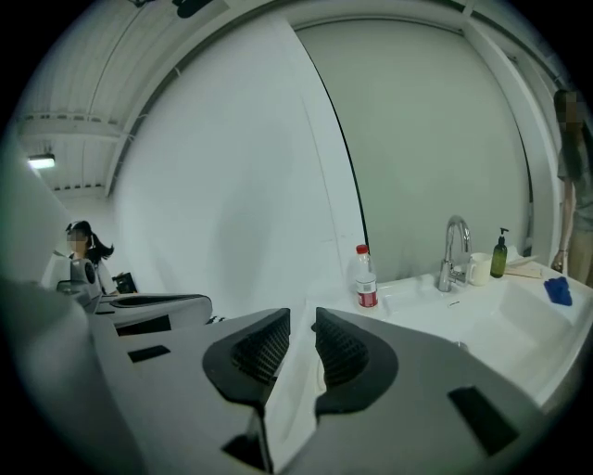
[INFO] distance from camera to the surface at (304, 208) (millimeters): 515
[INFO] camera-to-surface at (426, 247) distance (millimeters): 580
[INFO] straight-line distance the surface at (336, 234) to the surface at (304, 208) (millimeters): 153
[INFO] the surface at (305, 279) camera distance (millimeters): 567
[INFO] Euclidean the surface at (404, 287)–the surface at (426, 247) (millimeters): 325
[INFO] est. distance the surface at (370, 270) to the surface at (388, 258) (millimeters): 347
